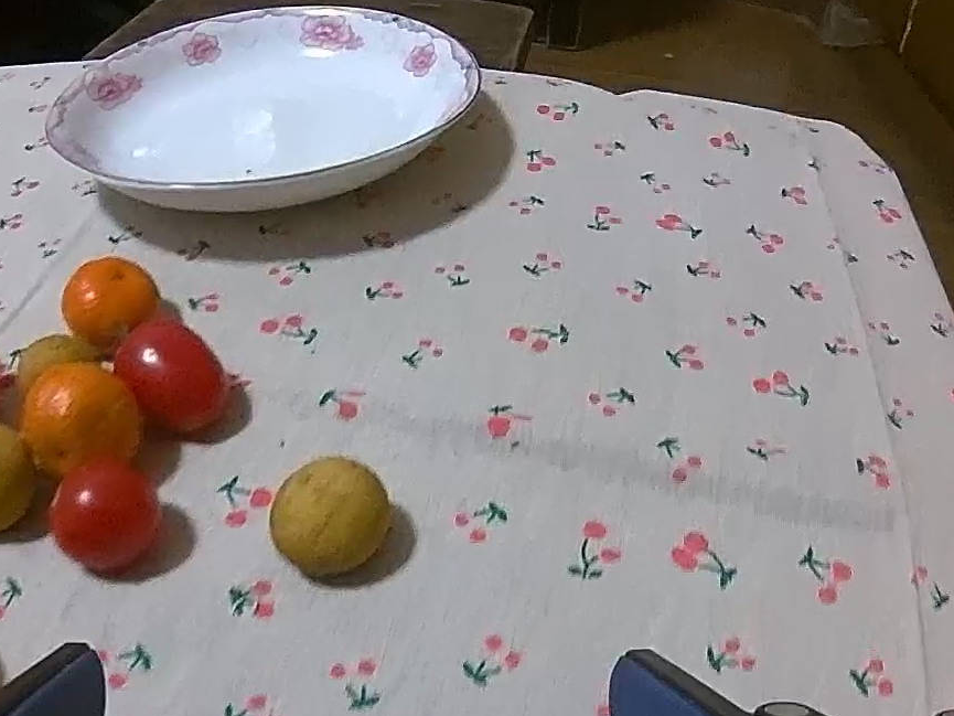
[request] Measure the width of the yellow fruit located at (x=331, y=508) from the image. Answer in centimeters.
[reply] Close to 3.0 centimeters.
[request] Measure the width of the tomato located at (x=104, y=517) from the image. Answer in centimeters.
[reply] Close to 2.8 centimeters.
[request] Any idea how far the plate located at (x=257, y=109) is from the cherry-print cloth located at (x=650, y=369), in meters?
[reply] It's about 0.226 meters.
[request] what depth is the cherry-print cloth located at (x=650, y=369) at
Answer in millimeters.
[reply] Looks like 247 millimeters.
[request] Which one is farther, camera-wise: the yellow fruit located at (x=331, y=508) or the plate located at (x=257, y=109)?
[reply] The plate is farther.
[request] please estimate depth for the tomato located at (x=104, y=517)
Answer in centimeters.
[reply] The depth is 19.7 centimeters.
